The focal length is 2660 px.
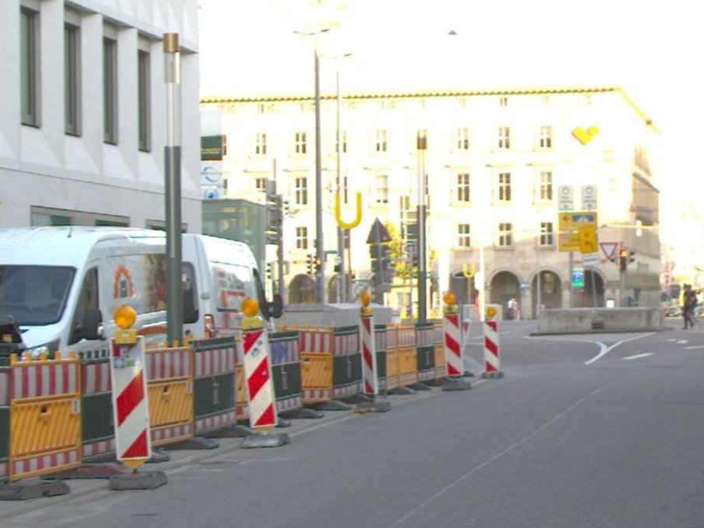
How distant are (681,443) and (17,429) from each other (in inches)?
356

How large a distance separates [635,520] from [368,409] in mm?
16377

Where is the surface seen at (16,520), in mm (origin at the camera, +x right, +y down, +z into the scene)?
(-2457, 1866, 19355)

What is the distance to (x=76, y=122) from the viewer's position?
4415 cm

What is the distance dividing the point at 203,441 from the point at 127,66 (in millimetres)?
20546

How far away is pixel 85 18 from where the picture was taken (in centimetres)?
4438

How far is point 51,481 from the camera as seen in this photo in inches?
823

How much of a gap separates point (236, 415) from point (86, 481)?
7.04 m

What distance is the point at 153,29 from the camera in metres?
49.2

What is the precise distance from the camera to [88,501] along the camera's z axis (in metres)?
21.1

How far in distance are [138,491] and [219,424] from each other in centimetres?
563

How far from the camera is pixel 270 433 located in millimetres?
28945

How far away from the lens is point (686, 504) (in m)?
20.3

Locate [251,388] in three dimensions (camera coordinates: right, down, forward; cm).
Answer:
(-110, 136, 2922)

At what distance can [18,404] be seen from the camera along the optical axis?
2049 cm

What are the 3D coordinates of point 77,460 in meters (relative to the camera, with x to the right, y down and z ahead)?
(-2.32, 1.65, 22.38)

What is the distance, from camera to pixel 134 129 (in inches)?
1922
